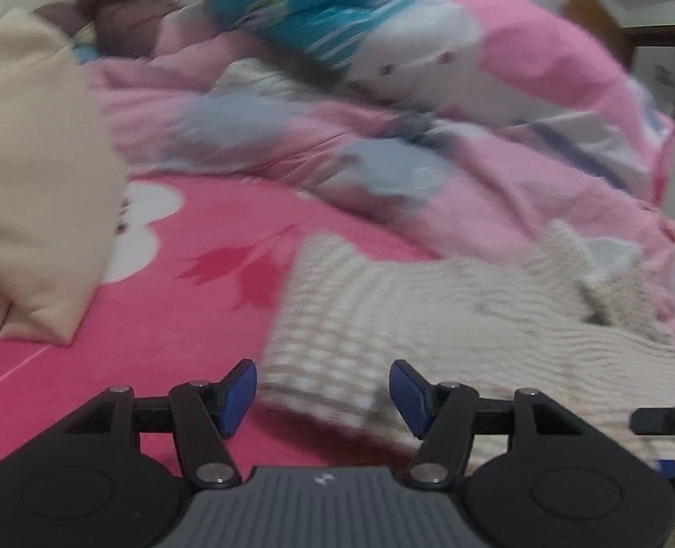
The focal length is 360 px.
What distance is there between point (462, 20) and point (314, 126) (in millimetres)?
300

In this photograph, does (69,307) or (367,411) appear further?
(69,307)

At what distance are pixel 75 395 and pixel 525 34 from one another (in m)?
0.69

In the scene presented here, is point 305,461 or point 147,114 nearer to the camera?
point 305,461

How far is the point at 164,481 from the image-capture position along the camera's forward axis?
0.05m

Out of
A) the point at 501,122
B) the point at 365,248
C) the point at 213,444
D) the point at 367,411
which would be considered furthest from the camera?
the point at 501,122

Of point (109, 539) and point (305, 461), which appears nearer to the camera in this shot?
point (109, 539)

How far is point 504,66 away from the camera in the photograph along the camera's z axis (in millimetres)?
458

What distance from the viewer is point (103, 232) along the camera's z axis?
23.8 centimetres

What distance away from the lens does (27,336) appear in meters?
0.15

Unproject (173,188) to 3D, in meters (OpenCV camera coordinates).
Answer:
(-0.188, -0.100, 0.379)

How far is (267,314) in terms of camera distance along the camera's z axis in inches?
9.95

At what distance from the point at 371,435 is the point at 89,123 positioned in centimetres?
32.0

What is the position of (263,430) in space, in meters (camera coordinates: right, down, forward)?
(-0.036, 0.078, 0.166)

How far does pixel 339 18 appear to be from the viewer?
47.2cm

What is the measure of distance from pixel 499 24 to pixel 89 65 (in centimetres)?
72.2

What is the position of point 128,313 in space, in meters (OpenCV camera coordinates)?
(-0.136, 0.026, 0.206)

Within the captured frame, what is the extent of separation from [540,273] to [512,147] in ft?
0.74

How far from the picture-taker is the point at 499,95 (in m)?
0.49

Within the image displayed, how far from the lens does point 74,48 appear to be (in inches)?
20.97

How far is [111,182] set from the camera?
0.28 m

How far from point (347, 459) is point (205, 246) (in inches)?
8.57

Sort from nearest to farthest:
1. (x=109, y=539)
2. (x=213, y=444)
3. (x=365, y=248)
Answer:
(x=109, y=539) → (x=213, y=444) → (x=365, y=248)
